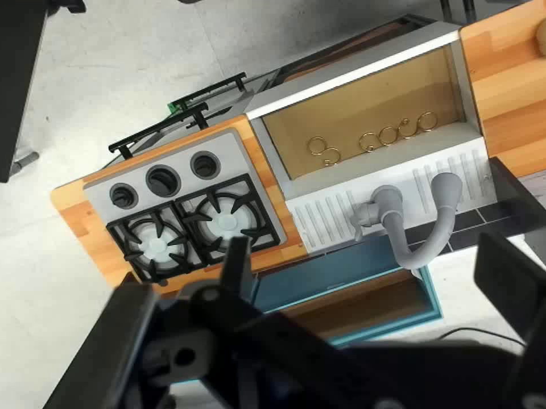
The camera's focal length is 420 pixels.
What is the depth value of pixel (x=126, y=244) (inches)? It's roughly 30.0 in from the lens.
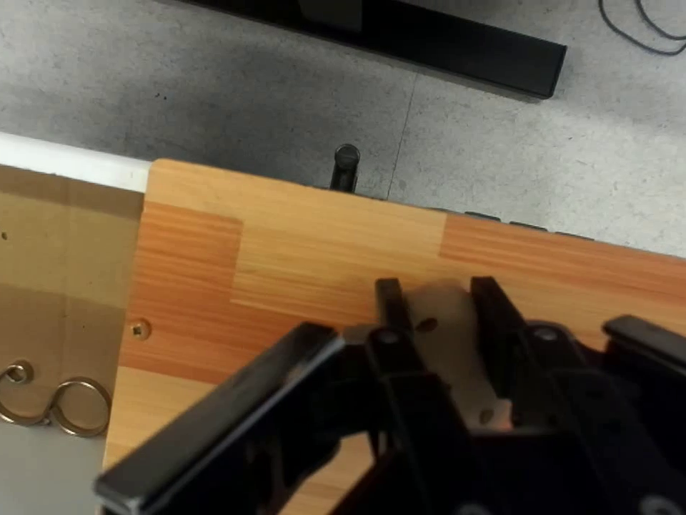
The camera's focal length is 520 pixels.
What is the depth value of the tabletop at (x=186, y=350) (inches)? It's roughly 7.6 in from the lens.
